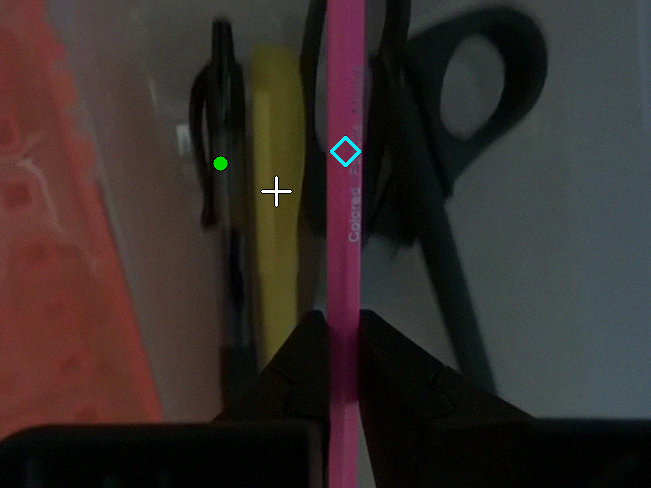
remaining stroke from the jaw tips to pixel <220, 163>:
0.009 metres
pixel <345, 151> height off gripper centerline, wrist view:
0.044 metres up
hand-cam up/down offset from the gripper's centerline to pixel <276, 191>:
0.032 metres up
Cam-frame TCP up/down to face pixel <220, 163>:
up
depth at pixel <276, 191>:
0.105 metres
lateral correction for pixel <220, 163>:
left
